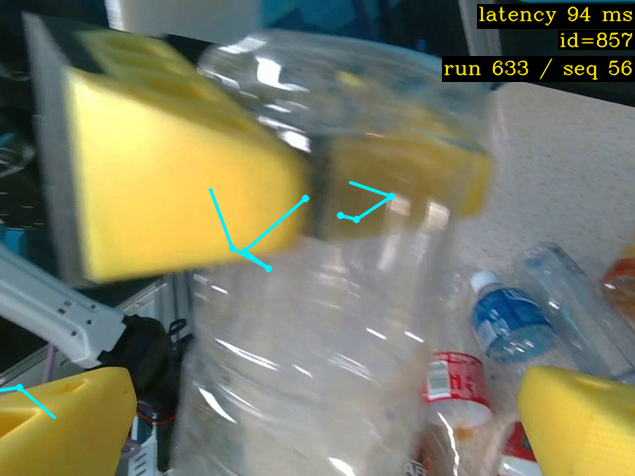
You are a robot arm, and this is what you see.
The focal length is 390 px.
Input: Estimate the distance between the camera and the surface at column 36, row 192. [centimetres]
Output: 20.2 centimetres.
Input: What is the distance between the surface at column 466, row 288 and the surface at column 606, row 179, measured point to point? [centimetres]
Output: 23.3 centimetres.
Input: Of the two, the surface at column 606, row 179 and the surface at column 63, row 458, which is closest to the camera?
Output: The surface at column 63, row 458.
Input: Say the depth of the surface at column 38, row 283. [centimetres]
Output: 40.4 centimetres.
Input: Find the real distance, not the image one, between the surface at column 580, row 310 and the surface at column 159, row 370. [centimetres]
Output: 46.5 centimetres.
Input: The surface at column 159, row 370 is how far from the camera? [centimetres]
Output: 48.0 centimetres.
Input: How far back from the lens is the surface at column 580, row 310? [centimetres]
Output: 34.6 centimetres.
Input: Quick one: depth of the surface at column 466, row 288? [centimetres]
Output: 47.2 centimetres.
